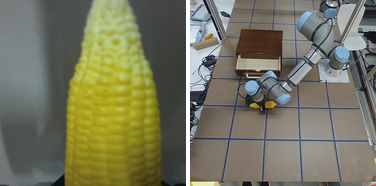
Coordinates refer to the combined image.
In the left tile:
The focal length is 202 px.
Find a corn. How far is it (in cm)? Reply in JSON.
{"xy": [112, 121], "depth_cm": 8.6}
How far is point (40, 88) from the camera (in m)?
0.13
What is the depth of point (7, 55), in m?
0.12
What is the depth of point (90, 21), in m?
0.09
